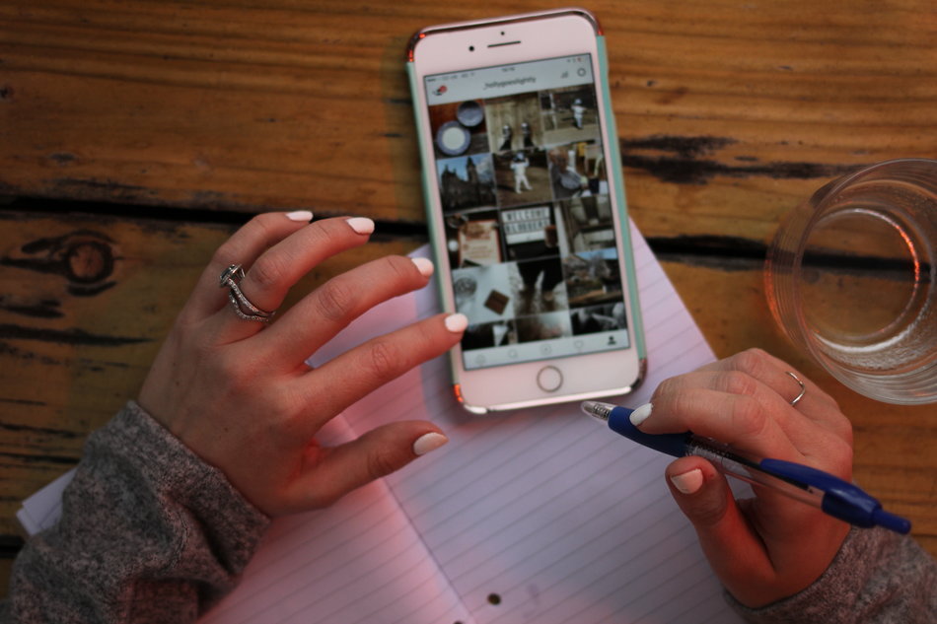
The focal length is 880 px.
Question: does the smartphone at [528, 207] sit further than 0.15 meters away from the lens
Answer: yep

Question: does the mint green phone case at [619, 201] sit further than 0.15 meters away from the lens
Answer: yep

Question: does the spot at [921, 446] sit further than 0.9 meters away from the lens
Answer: nope

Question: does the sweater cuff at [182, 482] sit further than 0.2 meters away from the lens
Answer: yep

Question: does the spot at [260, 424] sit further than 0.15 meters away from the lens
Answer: yep

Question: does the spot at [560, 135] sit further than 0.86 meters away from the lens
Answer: nope

